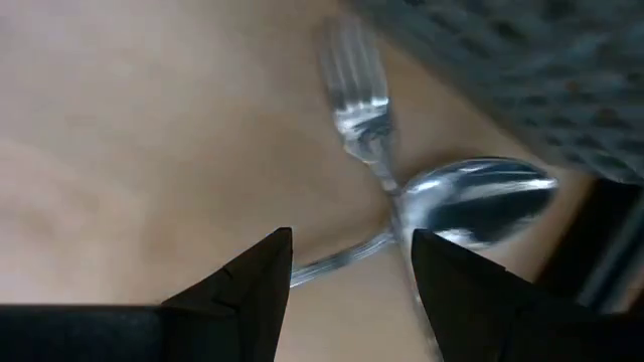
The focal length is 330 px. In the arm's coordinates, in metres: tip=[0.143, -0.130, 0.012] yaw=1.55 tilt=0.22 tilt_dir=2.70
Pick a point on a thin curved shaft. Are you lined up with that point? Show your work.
Thin curved shaft: at (305, 273)
Where the gripper would land: (343, 218)
Error right in the picture ~ -0.016 m
Error up in the picture ~ -0.022 m
Picture right, in the arm's axes = (cos(yaw), sin(yaw)) = (cos(1.55), sin(1.55)) = (0.021, 1.000)
Picture up, in the arm's axes = (-sin(yaw), cos(yaw)) = (-1.000, 0.021)
Move = error right * picture right + error up * picture up = -0.016 * (0.021, 1.000) + (-0.022) * (-1.000, 0.021) = (0.022, -0.016) m
Goal = tip + move = (0.143, -0.130) + (0.022, -0.016) = (0.165, -0.146) m
Length of the move = sqrt(0.022**2 + (-0.016)**2) = 0.027 m
Lined up (within 0.02 m)? 0.027 >= 0.02, so no
